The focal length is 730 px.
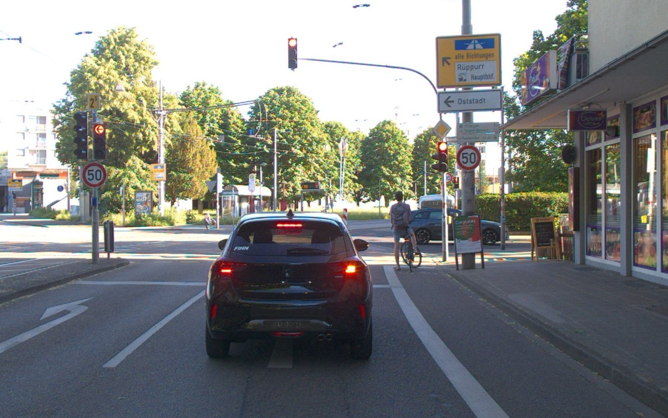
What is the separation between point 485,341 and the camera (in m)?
8.38

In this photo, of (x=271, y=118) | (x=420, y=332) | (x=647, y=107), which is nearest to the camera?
(x=420, y=332)

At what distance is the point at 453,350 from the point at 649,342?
1984mm

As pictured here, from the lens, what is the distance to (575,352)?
777 centimetres

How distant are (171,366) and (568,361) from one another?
13.0 feet

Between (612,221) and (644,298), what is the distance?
5090 mm

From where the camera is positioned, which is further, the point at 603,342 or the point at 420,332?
the point at 420,332

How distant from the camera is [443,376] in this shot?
6722mm

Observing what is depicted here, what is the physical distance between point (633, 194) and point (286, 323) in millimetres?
9390

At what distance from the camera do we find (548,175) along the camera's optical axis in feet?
128

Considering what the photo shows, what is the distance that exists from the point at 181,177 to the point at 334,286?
2223 inches

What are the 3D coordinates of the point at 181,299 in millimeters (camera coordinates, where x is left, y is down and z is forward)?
(2485, 1406, 11753)

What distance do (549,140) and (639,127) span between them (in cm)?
2563

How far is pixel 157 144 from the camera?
58444 mm

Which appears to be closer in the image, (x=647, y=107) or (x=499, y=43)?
(x=647, y=107)

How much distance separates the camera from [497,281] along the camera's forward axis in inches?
544

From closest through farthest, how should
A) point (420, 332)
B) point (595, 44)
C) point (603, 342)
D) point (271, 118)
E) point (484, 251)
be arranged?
point (603, 342) → point (420, 332) → point (595, 44) → point (484, 251) → point (271, 118)

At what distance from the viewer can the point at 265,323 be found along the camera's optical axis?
6.75 meters

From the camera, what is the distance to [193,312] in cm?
1031

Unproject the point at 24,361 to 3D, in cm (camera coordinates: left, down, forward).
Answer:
(300, 141, 699)

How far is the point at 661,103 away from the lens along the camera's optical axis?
491 inches

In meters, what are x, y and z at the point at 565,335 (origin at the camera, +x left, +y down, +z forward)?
(-2.59, 1.35, 8.18)

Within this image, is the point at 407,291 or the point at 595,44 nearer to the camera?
the point at 407,291
